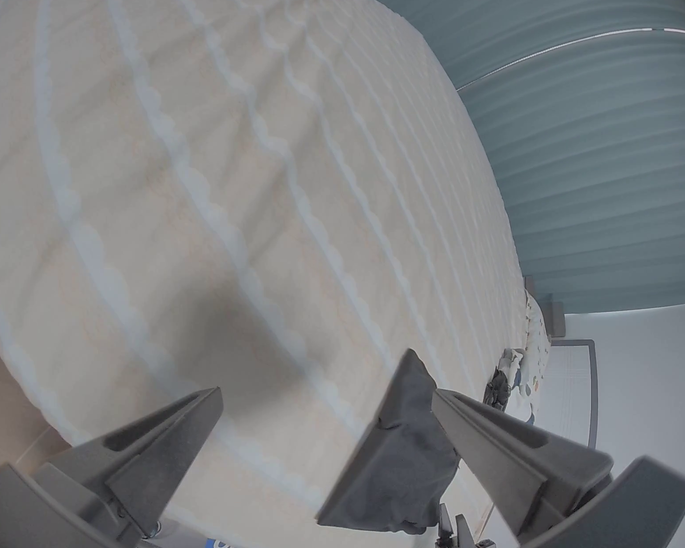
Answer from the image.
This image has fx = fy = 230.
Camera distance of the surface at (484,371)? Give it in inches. 19.1 inches from the camera.
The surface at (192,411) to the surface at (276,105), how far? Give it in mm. 237 millimetres or so.
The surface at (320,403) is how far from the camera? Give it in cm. It's roughly 17.4 centimetres from the lens.
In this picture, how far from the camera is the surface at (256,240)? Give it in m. Close to 0.156 metres.
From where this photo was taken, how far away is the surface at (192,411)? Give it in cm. Roughly 6.4 centimetres.
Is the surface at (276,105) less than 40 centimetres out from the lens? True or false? True
